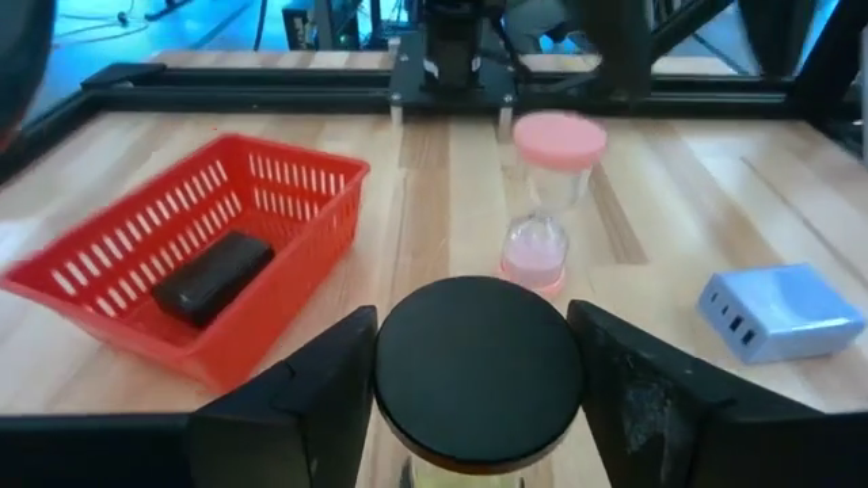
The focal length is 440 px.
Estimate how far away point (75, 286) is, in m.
0.220
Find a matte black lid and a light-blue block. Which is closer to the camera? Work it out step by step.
Matte black lid: pixel (478, 365), depth ≈ 9.2 cm
Light-blue block: pixel (779, 316), depth ≈ 22.1 cm
Comparison: 9.2 < 22.1
Closer to the camera: matte black lid
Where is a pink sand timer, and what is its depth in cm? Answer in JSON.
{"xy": [559, 140], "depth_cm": 20.8}
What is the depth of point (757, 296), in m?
0.230
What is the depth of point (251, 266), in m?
0.260
